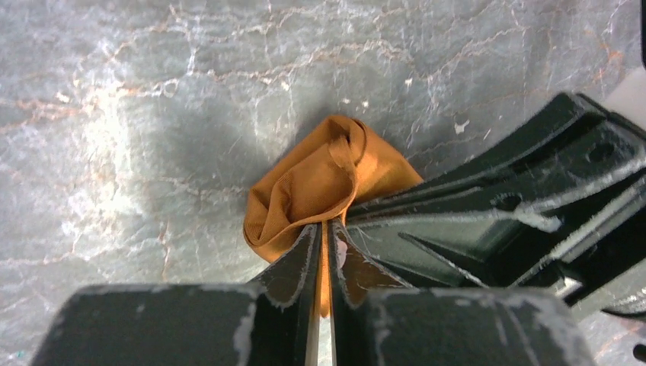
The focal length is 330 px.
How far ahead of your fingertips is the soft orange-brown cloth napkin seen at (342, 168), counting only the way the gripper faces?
0.5 in
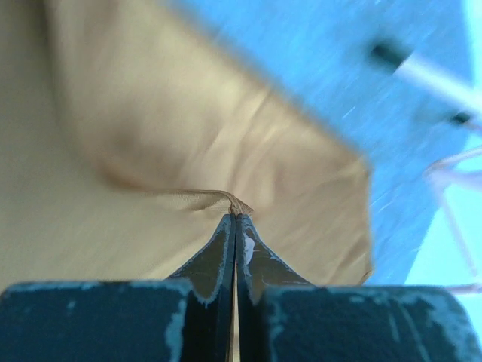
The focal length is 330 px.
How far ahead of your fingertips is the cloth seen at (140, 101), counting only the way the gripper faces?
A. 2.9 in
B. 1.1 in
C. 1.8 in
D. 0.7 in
C
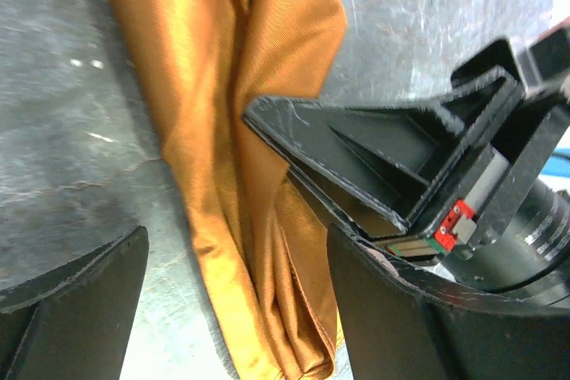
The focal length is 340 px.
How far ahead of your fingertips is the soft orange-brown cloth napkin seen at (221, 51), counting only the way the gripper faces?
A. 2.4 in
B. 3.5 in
A
